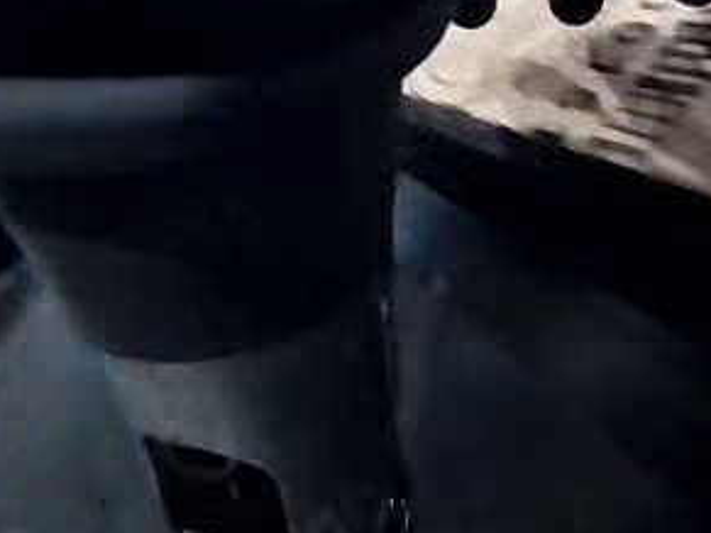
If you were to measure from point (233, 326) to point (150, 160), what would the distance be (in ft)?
0.048

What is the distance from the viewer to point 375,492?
0.075 m

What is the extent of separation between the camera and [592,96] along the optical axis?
16.8 centimetres

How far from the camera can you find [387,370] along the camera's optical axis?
7.0 centimetres

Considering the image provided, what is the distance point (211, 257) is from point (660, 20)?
147 millimetres

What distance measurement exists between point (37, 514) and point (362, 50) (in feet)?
0.672

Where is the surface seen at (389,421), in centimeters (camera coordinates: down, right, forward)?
(1.5, 0.4, 7.3)

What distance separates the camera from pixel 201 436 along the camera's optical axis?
0.067 meters

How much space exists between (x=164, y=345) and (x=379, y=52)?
2.8cm

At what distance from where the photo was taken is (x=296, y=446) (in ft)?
0.221

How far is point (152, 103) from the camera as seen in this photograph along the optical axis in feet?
0.171

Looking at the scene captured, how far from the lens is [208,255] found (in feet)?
0.185

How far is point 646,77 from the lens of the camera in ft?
0.521

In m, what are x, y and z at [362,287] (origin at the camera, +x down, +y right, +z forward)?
(0.002, 0.001, 0.061)

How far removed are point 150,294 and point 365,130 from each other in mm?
20

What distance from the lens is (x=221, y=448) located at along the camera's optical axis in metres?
0.067

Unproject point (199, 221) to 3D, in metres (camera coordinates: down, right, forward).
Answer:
(-0.003, -0.011, 0.055)

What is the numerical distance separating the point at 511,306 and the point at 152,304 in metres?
0.100
